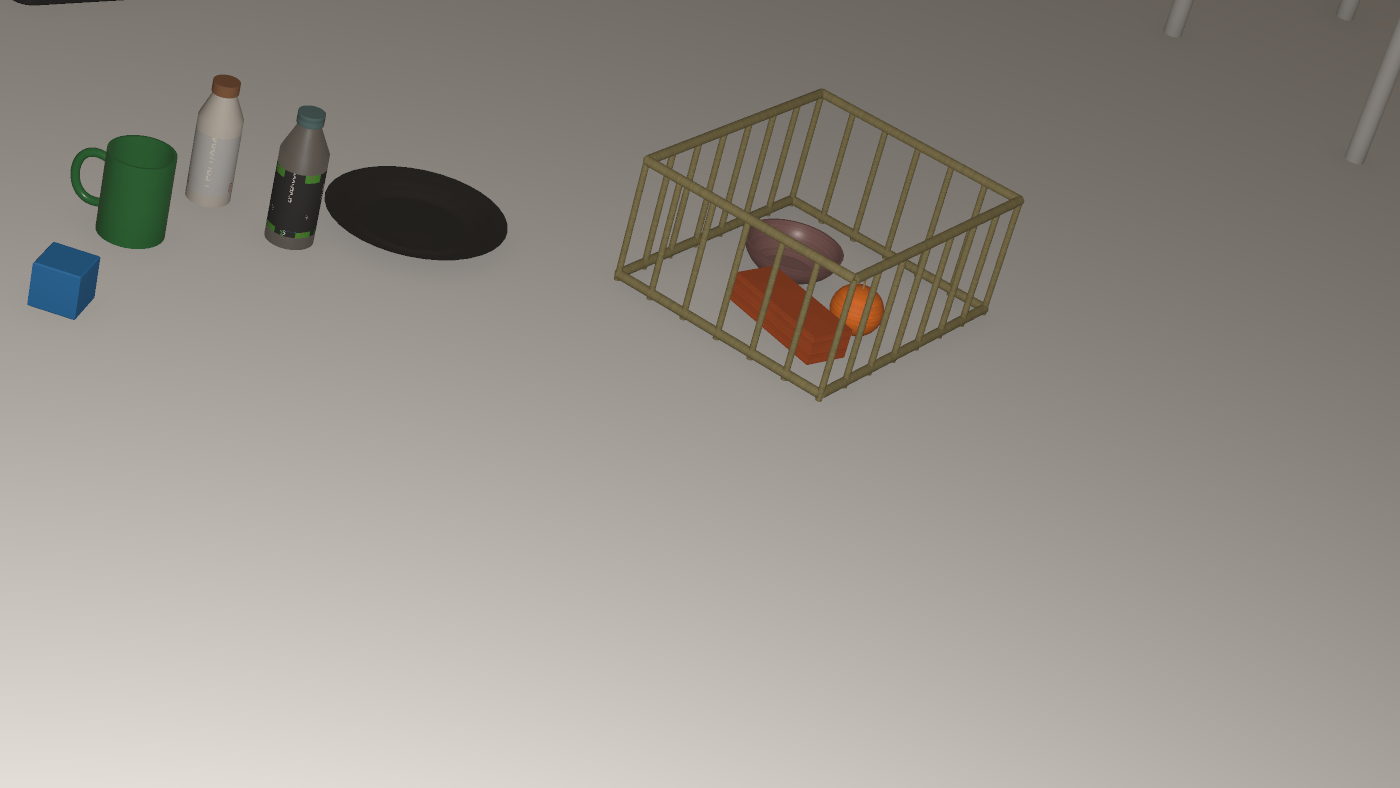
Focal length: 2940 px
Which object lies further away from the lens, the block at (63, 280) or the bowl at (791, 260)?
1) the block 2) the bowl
2) the bowl
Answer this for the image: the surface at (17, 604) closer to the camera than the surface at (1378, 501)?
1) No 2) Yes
2) Yes
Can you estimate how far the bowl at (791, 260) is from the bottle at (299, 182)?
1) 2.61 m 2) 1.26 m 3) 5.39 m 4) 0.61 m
4) 0.61 m
